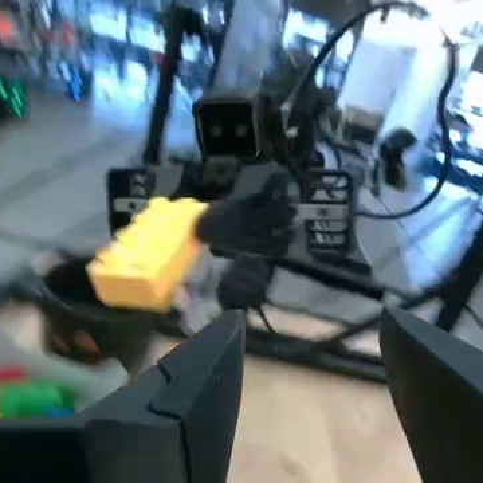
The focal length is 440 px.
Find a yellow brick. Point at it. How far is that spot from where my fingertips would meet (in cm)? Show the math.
Where the fingertips would meet: pixel (310, 322), depth ~ 11.0 cm
Yellow brick: pixel (140, 267), depth ~ 20.0 cm
Ahead = object depth - fingertip depth = 20.0 - 11.0 = 9.0 cm
Right of the fingertips ~ -7.0 cm
Down from the fingertips ~ -0.9 cm
Straight-line distance = sqrt(ahead**2 + right**2 + down**2) = sqrt(9.0**2 + (-7.0)**2 + (-0.9)**2) = 11.4 cm
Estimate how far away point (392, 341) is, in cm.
9.6
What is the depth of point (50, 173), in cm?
353.6
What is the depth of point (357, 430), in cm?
67.1
